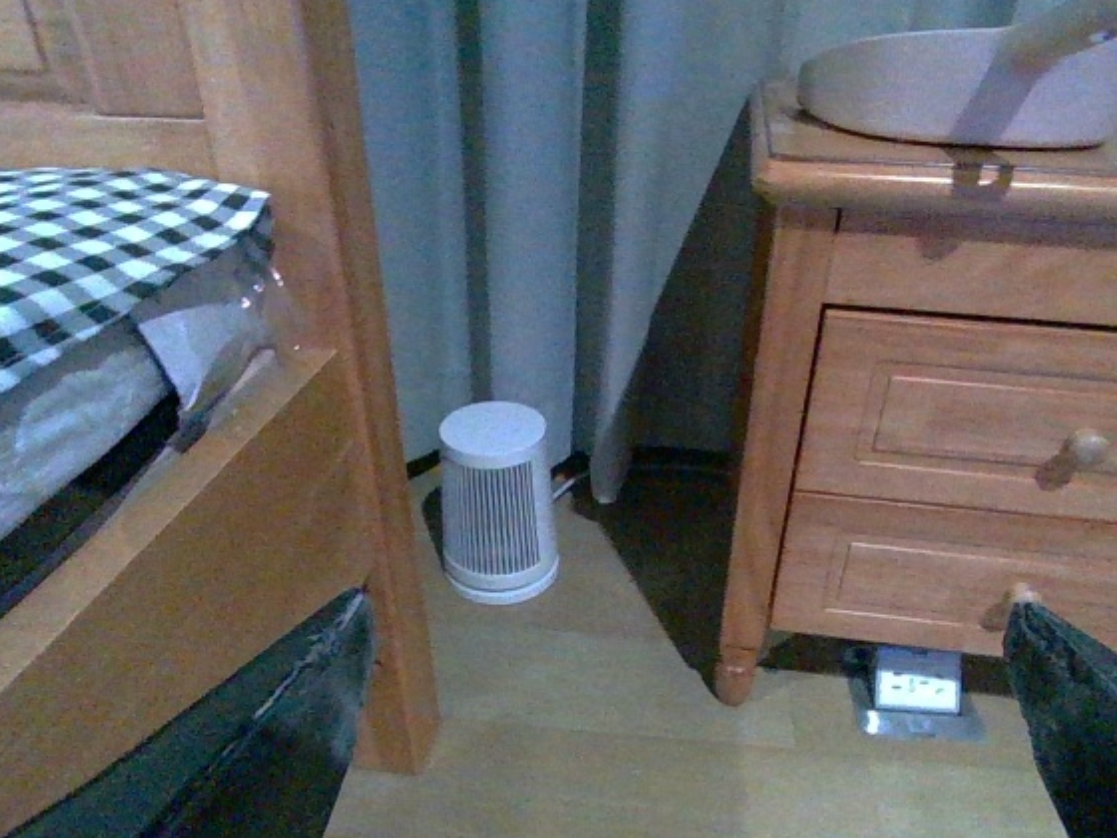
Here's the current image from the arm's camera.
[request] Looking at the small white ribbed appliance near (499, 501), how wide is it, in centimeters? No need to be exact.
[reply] 12 centimeters.
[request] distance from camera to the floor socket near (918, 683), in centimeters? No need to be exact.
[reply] 73 centimeters.
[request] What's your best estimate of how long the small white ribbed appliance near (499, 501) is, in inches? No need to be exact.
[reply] 9 inches.
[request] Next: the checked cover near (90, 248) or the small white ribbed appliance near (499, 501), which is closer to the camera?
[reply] The checked cover.
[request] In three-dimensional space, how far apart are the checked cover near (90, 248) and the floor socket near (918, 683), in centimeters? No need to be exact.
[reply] 71 centimeters.
